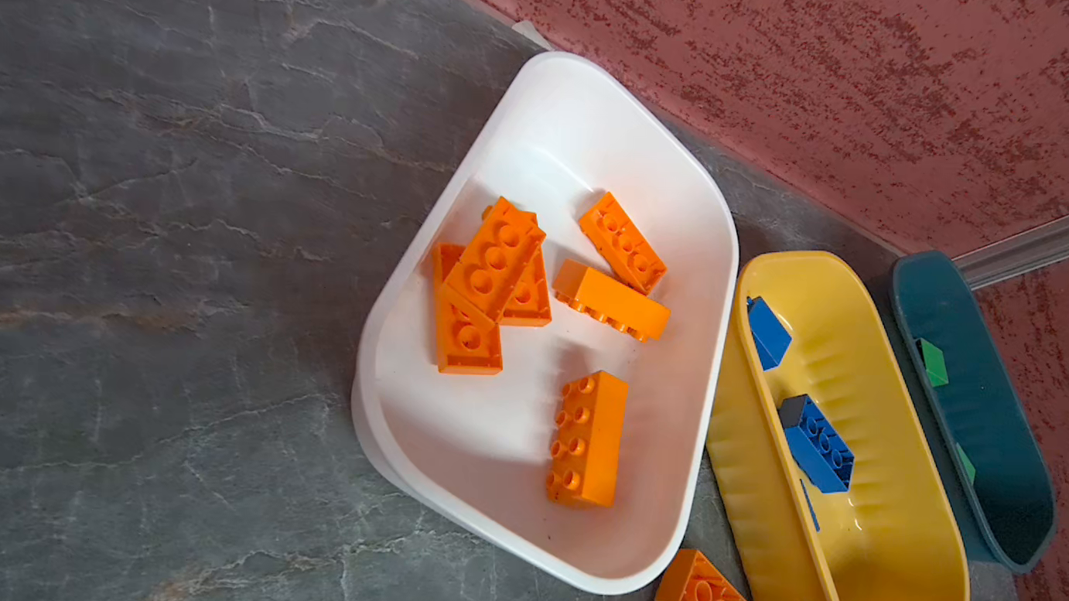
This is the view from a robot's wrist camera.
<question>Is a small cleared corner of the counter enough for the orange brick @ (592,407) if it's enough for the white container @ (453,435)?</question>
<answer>yes</answer>
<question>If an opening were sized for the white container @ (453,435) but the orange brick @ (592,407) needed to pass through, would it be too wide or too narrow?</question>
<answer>too wide</answer>
